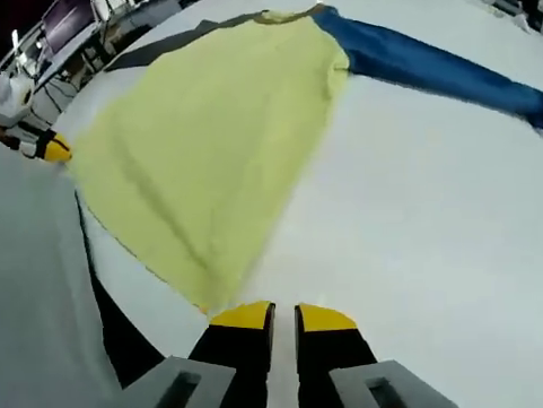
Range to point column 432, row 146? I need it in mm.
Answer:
Somewhere near 158 mm.
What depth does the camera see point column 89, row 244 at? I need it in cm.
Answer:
Maybe 18.5 cm.
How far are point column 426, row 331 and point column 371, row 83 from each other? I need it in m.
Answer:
My estimate is 0.222 m.
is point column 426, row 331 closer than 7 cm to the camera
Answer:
no
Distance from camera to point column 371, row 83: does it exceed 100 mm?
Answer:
yes
